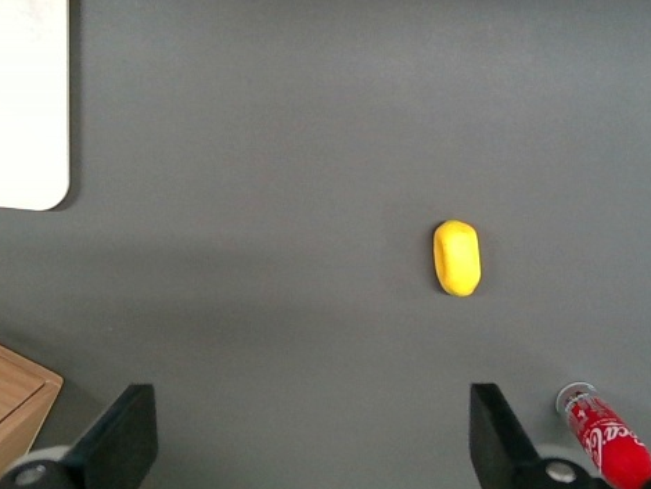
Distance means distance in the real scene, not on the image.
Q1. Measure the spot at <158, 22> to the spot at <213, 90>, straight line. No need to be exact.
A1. 0.09 m

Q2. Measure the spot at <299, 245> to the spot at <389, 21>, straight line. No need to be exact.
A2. 0.26 m

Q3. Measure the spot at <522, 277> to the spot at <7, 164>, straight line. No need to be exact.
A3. 0.58 m

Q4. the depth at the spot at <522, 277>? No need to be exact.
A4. 0.60 m

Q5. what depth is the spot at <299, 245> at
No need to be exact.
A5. 0.60 m

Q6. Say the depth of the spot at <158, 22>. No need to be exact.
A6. 0.54 m

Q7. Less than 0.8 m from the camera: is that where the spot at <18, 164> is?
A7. yes

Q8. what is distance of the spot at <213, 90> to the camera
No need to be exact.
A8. 0.56 m

